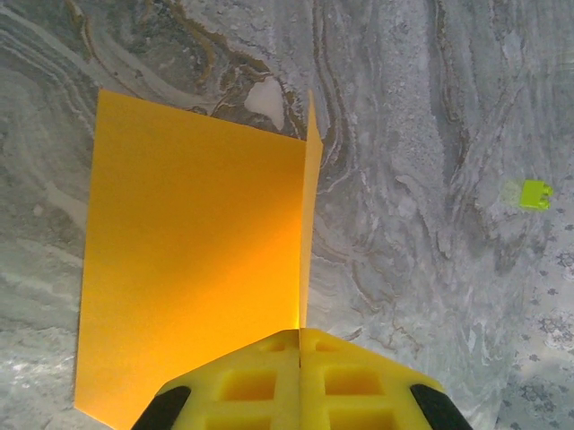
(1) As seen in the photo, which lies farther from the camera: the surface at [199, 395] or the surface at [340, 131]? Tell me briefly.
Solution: The surface at [340, 131] is further away.
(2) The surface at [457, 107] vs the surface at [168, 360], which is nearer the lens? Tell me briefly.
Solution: Closer: the surface at [168, 360]
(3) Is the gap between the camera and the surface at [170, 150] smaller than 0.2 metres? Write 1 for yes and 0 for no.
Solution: 1
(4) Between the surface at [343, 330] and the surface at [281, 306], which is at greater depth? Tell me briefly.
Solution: The surface at [343, 330] lies farther out.
